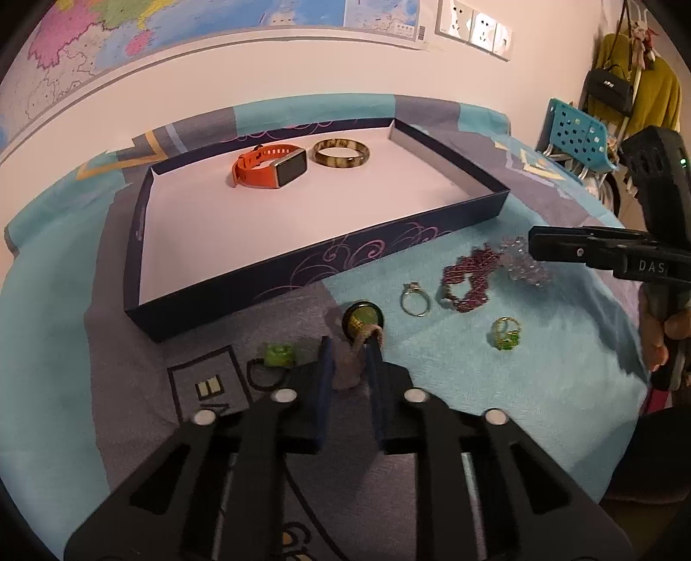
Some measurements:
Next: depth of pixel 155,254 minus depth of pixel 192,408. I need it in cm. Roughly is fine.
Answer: 6 cm.
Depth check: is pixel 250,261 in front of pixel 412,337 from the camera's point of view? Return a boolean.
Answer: False
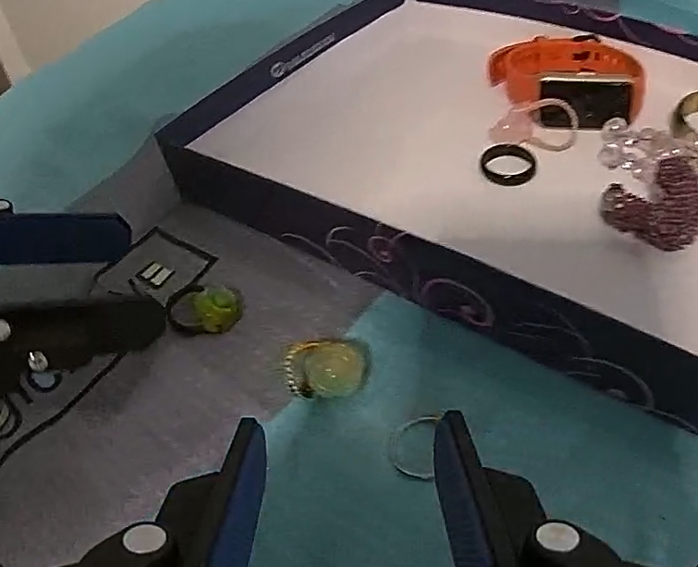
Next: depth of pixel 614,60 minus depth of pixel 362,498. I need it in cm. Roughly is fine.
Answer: 10 cm.
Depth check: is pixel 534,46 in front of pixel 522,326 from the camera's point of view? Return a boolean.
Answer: False
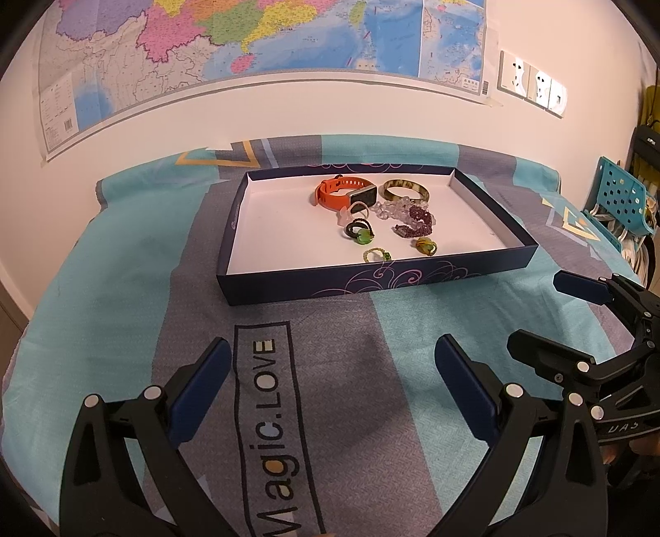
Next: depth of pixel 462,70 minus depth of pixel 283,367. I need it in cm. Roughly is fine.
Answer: 15 cm.
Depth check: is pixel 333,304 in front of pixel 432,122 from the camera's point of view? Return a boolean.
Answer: True
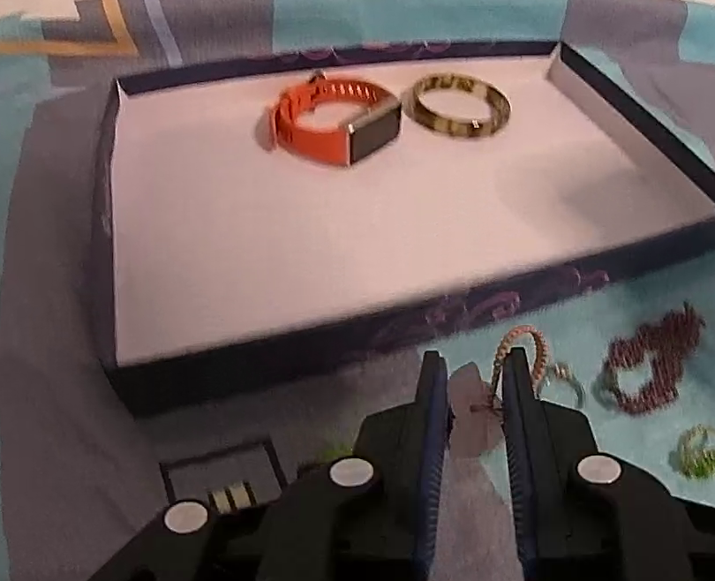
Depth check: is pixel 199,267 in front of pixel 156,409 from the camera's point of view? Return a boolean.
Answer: False
